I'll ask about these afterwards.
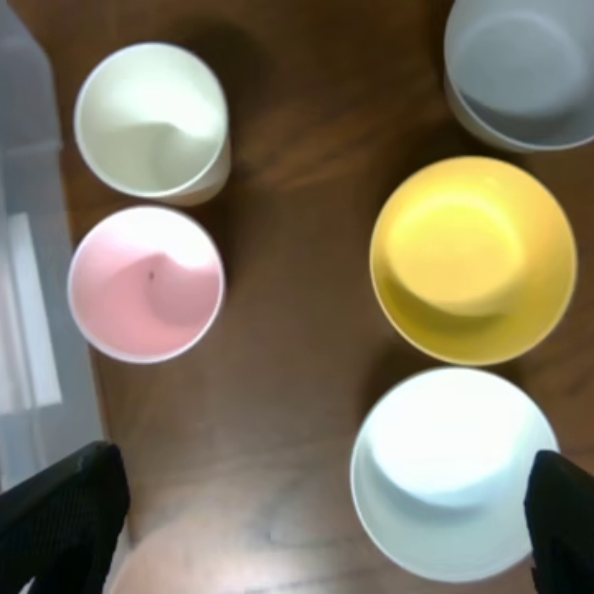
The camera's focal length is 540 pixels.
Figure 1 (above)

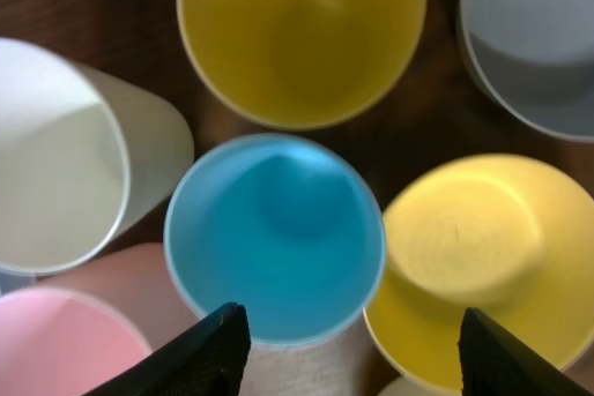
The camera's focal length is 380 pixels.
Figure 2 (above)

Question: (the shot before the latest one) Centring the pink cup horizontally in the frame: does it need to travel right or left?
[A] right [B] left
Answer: [A]

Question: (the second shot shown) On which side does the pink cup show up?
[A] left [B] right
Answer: [A]

